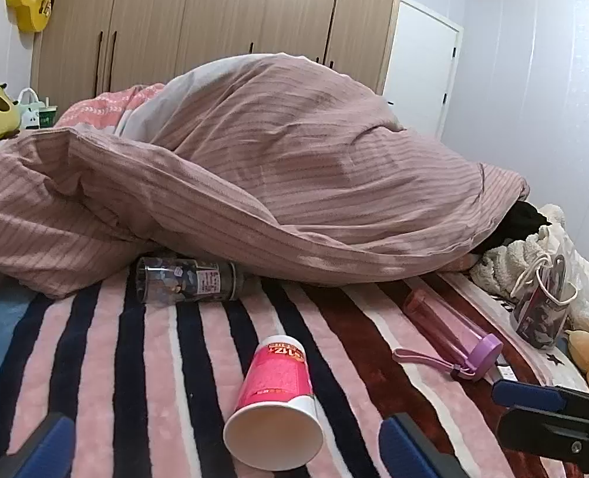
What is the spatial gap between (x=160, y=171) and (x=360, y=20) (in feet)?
7.147

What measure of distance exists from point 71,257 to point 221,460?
317mm

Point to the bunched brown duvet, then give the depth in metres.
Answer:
[259,172], 0.569 metres

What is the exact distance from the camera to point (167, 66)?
1835 millimetres

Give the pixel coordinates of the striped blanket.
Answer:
[135,441]

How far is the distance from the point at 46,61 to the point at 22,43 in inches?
9.30

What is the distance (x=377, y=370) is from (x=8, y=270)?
19.27 inches

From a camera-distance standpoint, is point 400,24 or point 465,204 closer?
point 465,204

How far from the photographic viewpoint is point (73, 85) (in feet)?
5.528

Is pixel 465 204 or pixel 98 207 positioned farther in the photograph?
pixel 465 204

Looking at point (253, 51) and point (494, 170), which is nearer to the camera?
point (494, 170)

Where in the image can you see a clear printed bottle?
(188, 280)

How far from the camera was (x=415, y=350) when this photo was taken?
0.478m

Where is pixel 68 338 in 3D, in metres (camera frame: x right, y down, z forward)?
(-0.252, 0.105, 0.333)

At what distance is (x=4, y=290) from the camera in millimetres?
372

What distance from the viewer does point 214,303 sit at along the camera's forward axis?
49.1 centimetres

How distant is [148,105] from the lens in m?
0.599

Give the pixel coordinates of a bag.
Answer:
(544, 304)

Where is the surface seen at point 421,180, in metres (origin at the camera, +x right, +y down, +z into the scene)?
(0.226, -0.108, 0.606)

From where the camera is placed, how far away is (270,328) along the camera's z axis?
461 millimetres

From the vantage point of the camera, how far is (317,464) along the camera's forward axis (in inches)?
11.09
